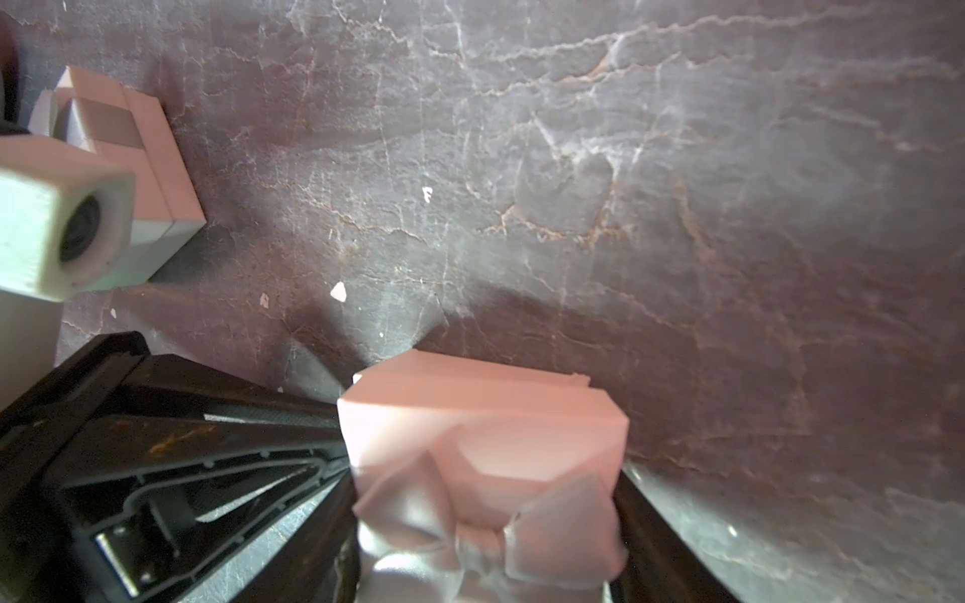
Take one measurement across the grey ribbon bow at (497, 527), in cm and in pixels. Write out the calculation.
Physical span ≈ 5.9 cm
Edges: (359, 527), (618, 527)
Span in pixels = 618 − 359 = 259 px
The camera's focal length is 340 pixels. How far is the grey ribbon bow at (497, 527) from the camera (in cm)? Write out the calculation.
Depth = focal length × physical span ÷ span in pixels = 340 × 5.9 ÷ 259 = 7.7 cm
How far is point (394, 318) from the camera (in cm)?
14.3
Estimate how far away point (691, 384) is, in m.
0.106
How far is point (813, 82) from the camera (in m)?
0.089
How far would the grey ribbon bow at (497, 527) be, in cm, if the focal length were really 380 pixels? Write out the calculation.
Depth = focal length × physical span ÷ span in pixels = 380 × 5.9 ÷ 259 = 8.7 cm
